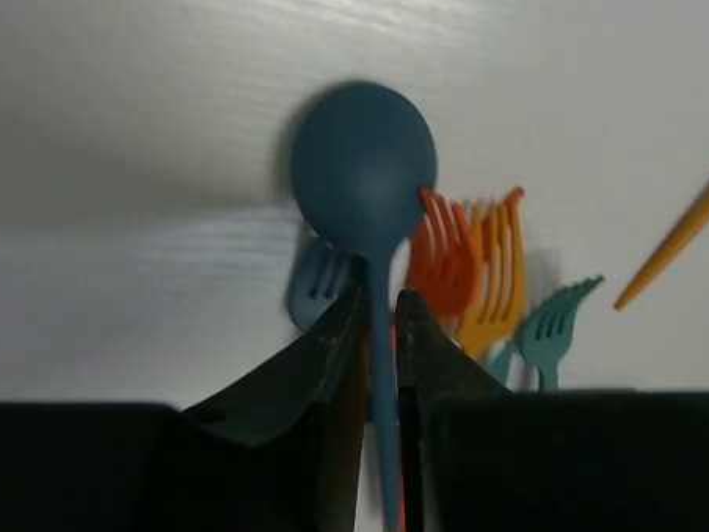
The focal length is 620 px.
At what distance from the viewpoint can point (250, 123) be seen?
15.0 cm

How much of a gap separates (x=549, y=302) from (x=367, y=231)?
0.301ft

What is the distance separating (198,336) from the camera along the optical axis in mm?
174

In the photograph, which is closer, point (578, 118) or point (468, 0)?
point (468, 0)

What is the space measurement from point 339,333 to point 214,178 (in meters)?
0.062

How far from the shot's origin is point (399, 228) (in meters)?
0.162

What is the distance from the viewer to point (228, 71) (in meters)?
0.142

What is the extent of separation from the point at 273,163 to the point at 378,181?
0.089 ft

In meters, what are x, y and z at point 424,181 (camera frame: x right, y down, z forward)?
(0.019, -0.023, 0.162)

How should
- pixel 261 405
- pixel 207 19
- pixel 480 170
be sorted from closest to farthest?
pixel 261 405 → pixel 207 19 → pixel 480 170

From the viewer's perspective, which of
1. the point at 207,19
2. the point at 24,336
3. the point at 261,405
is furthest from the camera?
the point at 24,336

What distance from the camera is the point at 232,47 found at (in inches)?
5.50

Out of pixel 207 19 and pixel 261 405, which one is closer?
pixel 261 405

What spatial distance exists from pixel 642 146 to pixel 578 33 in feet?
0.175

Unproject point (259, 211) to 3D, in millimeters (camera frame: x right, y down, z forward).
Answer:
(-25, -15, 162)

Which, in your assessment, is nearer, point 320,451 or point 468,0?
point 320,451

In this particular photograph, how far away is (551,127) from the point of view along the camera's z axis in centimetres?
18.3

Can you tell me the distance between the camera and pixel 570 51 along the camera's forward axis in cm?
17.2

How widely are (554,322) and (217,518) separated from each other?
0.614 feet

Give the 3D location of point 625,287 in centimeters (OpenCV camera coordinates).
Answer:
(10.7, 0.9, 23.6)

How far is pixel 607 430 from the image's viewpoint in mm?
33

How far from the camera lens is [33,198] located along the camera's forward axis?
0.141 m

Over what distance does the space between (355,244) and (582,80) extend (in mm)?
88
